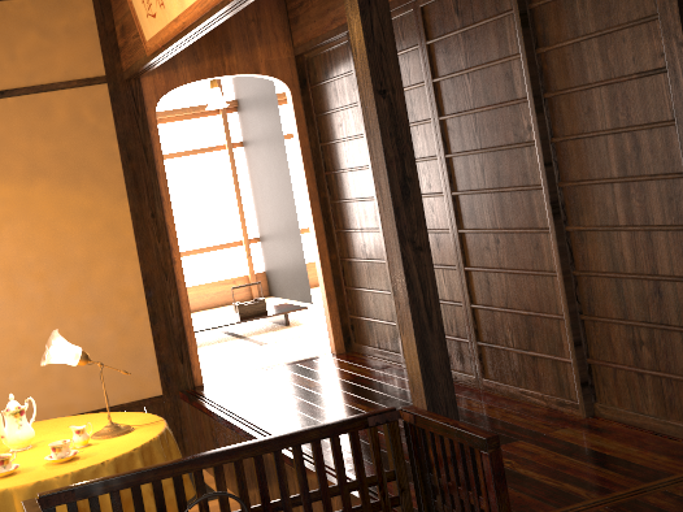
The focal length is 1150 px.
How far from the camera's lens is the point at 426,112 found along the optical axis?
235 inches

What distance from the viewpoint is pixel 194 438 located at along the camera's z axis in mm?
7146

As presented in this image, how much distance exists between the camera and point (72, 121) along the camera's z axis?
7.06m

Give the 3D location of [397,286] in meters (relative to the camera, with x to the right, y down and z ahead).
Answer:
(0.18, 0.10, 3.68)

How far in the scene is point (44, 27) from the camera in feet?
22.9

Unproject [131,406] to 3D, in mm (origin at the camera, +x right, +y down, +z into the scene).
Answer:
(-1322, 944, 7217)

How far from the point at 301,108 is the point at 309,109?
5 centimetres

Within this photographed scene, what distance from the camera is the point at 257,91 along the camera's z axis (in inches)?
435

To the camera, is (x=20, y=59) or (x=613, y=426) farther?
(x=20, y=59)

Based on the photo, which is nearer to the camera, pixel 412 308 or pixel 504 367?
pixel 412 308

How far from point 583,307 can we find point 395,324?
208cm

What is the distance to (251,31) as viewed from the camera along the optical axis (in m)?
7.46

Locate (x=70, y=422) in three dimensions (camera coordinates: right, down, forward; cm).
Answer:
(-130, 80, 549)

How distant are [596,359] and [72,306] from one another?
345 cm

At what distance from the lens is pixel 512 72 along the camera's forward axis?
201 inches

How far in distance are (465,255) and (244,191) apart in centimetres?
1062

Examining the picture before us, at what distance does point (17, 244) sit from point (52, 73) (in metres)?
1.08

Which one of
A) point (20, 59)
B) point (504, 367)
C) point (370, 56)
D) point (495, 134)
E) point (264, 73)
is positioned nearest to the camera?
point (370, 56)

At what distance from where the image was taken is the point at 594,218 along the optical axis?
15.8 feet

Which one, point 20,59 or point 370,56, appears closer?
point 370,56

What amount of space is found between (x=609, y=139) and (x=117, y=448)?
235cm

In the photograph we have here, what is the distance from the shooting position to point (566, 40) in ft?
15.5

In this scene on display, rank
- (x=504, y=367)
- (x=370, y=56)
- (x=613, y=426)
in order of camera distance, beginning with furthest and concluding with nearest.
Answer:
(x=504, y=367) > (x=613, y=426) > (x=370, y=56)
